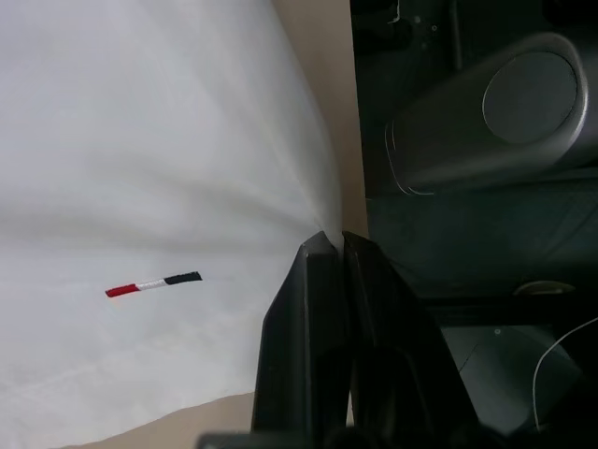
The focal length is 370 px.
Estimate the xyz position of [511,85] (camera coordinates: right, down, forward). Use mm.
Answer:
(144, -94, 246)

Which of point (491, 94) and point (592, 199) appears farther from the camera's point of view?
point (592, 199)

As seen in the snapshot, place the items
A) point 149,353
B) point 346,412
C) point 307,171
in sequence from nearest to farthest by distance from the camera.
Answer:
1. point 346,412
2. point 307,171
3. point 149,353

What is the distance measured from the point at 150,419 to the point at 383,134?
34.0 centimetres

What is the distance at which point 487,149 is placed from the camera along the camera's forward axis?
27.1 cm

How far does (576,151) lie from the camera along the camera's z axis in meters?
0.24

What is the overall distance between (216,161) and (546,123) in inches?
9.30

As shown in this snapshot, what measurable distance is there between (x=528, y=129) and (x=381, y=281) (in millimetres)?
233

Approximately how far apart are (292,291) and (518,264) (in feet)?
2.94

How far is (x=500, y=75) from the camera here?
9.81 inches

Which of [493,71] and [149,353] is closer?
[149,353]

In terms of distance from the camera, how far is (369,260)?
0.08m

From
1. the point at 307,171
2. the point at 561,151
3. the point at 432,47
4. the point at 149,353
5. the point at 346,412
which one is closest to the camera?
the point at 346,412

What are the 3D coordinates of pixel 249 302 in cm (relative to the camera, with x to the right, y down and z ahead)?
(-1.6, 2.4, 11.4)

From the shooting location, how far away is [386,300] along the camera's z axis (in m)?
0.07

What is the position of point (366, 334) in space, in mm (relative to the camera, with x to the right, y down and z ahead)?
(12, 19, 63)

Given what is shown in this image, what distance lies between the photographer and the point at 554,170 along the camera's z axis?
258mm

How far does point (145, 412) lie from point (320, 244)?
11.4 centimetres

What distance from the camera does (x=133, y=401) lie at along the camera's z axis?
14.5 centimetres

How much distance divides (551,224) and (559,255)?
0.07 metres

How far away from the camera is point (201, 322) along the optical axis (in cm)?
12.2

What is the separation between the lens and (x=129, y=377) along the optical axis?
140 millimetres
